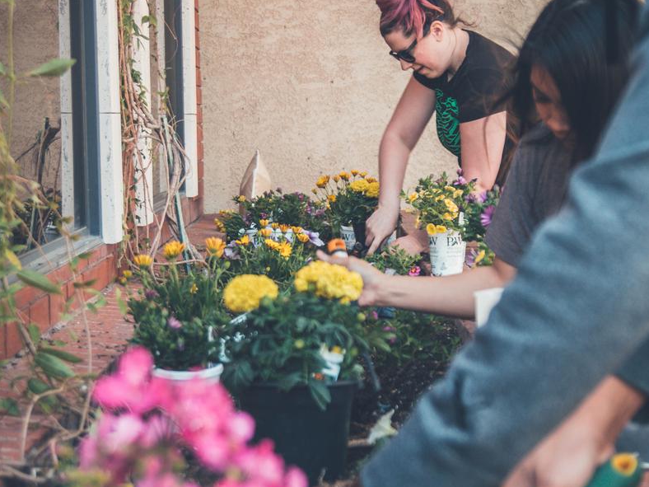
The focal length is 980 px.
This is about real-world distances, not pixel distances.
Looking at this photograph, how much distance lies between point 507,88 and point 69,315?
1274 mm

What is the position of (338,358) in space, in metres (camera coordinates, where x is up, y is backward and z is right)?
(-0.26, -2.20, 0.03)

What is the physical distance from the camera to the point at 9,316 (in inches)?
89.3

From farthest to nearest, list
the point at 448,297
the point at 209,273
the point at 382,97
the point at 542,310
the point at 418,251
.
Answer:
the point at 382,97 > the point at 418,251 > the point at 209,273 > the point at 448,297 > the point at 542,310

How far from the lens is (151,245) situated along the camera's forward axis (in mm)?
4241

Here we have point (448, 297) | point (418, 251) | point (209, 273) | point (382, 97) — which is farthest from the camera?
point (382, 97)

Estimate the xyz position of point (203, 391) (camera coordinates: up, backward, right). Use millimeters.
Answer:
(-151, -998, -122)

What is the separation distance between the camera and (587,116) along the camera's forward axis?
2170 millimetres

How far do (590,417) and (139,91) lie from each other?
346 centimetres

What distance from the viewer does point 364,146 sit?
754 cm

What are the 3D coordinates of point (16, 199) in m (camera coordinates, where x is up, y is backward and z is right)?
(0.11, -2.44, -0.75)

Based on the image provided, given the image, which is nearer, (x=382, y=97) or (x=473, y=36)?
(x=473, y=36)

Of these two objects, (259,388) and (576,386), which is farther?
(259,388)

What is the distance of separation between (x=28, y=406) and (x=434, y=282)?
1.07 metres

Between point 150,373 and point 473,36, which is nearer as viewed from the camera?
point 150,373

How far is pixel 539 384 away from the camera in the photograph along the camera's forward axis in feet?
3.11

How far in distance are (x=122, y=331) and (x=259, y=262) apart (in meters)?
0.52

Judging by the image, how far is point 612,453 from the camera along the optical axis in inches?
51.3

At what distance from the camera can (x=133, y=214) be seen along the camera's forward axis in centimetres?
439

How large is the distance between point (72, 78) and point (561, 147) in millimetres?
2278

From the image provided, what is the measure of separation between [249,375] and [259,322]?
0.12m

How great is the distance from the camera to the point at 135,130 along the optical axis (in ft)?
14.3

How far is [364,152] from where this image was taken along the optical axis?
7545mm
